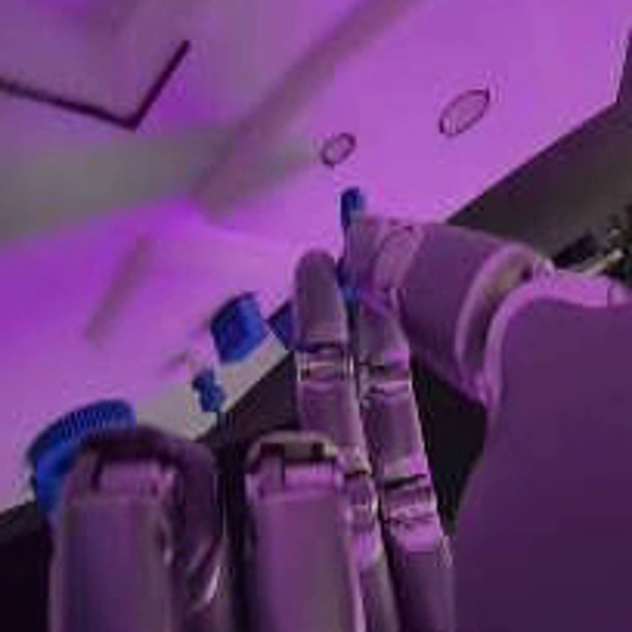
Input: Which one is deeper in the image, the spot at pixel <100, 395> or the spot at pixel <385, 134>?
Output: the spot at pixel <100, 395>
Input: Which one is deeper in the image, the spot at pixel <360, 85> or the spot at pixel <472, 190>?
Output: the spot at pixel <472, 190>
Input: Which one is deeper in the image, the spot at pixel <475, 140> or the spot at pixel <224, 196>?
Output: the spot at pixel <475, 140>
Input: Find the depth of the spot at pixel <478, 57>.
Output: 4.9 inches
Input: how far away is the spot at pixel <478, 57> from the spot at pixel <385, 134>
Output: 1.5 inches
